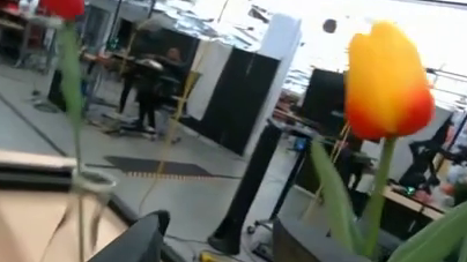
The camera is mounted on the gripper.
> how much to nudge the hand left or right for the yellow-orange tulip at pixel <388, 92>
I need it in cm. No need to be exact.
Right: 7 cm.
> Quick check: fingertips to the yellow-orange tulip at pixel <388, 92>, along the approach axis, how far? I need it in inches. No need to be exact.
2 in.
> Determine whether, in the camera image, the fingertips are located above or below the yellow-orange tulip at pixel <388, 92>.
Below.
